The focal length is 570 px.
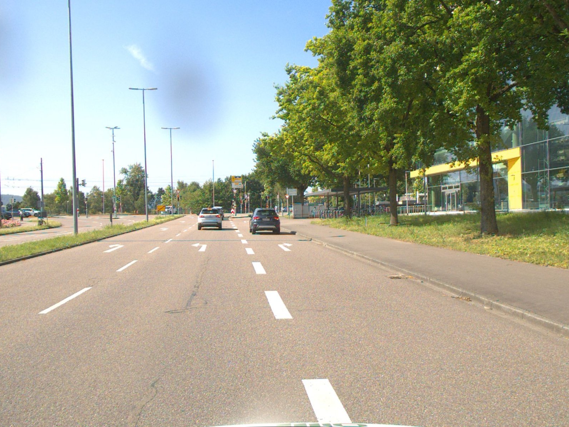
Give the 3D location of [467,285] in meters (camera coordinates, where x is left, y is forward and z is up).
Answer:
(-3.41, 10.68, -1.28)

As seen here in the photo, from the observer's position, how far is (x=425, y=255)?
16.8 m

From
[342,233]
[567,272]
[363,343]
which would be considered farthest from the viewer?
[342,233]

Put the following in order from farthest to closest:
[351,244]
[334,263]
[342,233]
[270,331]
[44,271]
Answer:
1. [342,233]
2. [351,244]
3. [334,263]
4. [44,271]
5. [270,331]

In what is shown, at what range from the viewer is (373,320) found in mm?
8001

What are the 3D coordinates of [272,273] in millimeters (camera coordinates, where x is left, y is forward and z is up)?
(285, 13981, -1389)

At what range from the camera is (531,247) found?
16.4 m

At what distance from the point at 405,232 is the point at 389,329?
19021mm

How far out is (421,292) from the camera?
35.0ft

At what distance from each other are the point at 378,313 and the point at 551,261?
6593 millimetres

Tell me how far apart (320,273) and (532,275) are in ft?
15.7

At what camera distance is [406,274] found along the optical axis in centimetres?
1341

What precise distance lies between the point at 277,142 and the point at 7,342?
3717 cm

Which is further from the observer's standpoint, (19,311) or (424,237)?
(424,237)

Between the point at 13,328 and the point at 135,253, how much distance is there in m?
12.7

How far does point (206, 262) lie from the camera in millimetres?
16933

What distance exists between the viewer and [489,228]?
21626 mm

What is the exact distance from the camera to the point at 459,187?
63.1 meters

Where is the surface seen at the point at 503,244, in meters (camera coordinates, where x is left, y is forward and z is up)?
(-6.59, 17.22, -0.89)

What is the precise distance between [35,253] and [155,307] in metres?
12.0

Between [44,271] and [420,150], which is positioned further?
[420,150]

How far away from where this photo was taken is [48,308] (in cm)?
904
